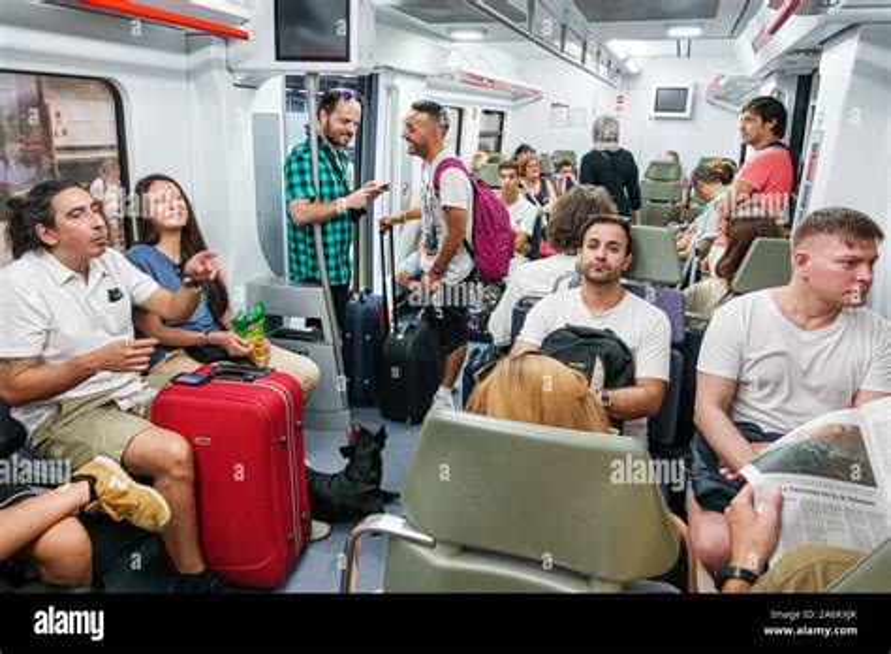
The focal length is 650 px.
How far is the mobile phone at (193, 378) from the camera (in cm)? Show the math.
Edges: (175, 376), (209, 380)
Actual size parallel to the image plane ≈ 13.4 cm
Apparent size = √((209 - 175)² + (380 - 376)²) = 34 px
Distance from the camera = focal length · actual size / apparent size = 650 · 13.4 / 34 = 256.2 cm
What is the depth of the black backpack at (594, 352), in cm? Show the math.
Edges: (553, 330), (632, 384)
Actual size parallel to the image plane ≈ 35.6 cm
Apparent size = √((632 - 553)² + (384 - 330)²) = 96 px
Distance from the camera = focal length · actual size / apparent size = 650 · 35.6 / 96 = 241.0 cm
